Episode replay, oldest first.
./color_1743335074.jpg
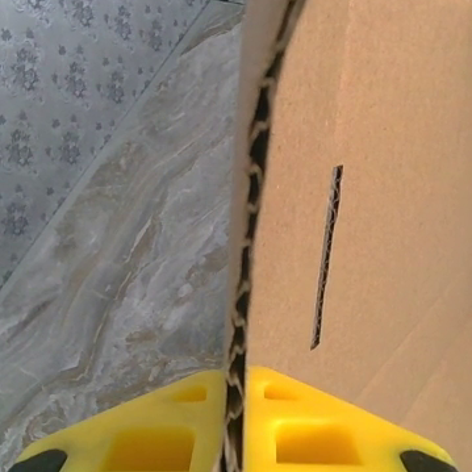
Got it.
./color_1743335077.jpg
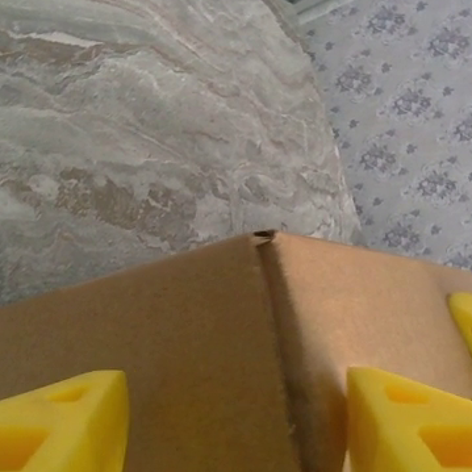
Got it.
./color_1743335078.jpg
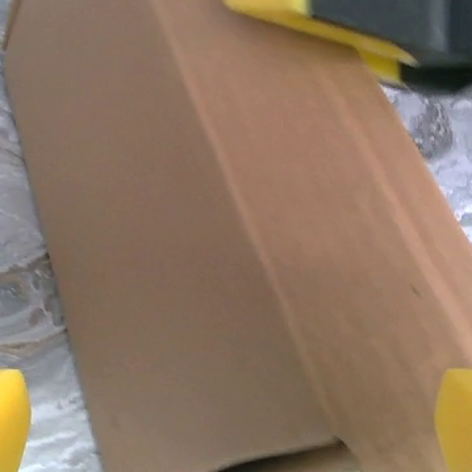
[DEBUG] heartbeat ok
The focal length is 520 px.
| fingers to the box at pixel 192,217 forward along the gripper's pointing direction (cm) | 8 |
